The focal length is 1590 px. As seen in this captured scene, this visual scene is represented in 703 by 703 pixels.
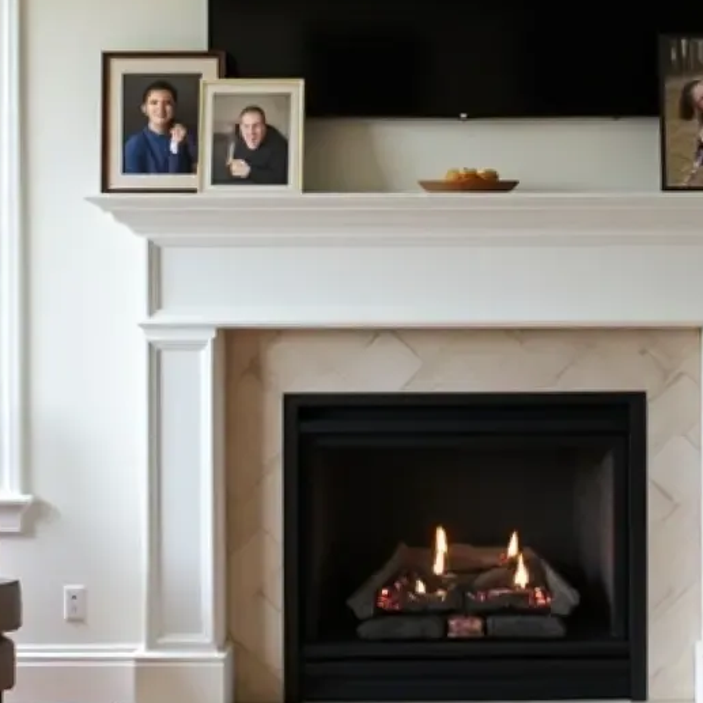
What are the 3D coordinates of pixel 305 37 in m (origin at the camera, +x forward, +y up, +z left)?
(3.99, 0.79, 0.12)

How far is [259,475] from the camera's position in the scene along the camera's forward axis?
13.3 ft

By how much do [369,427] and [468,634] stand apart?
59cm

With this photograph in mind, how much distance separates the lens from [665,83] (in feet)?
12.7

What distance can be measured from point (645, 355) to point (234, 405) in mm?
1039

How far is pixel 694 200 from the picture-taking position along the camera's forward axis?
3.72m

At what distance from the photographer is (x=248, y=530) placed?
13.3ft

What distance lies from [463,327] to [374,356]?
0.79 ft

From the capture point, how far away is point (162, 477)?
3968 millimetres

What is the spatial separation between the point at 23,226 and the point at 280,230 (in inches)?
28.9

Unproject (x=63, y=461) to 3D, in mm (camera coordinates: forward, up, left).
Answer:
(4211, -283, 745)

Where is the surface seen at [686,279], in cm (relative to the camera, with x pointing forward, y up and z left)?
(384, 17, -82)

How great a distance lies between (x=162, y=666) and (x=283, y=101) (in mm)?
1411

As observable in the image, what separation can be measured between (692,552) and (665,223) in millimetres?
841

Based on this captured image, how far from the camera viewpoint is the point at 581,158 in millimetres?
4020

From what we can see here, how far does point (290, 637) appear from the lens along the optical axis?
13.3 ft

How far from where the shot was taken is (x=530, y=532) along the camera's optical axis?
424cm

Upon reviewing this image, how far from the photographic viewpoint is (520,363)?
398 cm
